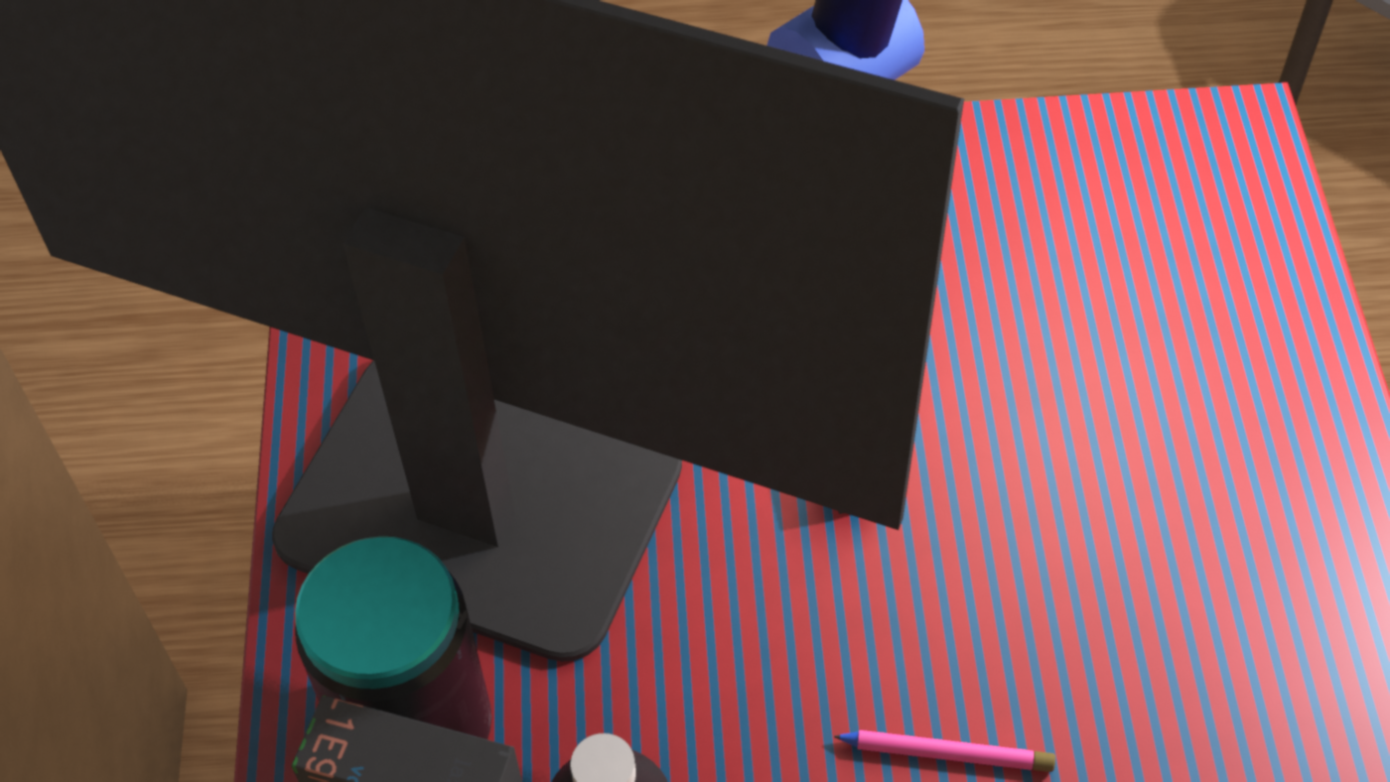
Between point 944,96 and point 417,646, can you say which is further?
point 417,646

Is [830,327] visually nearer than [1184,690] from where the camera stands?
Yes

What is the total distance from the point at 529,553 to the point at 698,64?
45.0cm

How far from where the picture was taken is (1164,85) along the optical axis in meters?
2.571

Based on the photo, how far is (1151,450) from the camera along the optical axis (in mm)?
1196

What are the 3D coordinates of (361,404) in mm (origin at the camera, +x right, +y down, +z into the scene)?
(-213, 9, 1214)

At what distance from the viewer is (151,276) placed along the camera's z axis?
1102mm

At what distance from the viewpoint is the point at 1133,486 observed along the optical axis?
1.181m

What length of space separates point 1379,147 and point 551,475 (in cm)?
169.5

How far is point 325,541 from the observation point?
45.56 inches

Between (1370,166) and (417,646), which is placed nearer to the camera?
(417,646)

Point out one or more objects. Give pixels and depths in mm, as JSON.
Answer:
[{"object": "monitor", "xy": [511, 258], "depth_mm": 945}, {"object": "pen", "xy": [950, 750], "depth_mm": 1073}]

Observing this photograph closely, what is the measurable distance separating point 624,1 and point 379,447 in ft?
5.244

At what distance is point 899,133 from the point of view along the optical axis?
766 mm

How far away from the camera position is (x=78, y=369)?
91.87 inches

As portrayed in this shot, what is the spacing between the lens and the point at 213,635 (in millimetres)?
2124

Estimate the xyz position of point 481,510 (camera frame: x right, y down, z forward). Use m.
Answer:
(-0.127, 0.071, 1.122)

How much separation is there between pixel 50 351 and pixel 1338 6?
5.887 feet
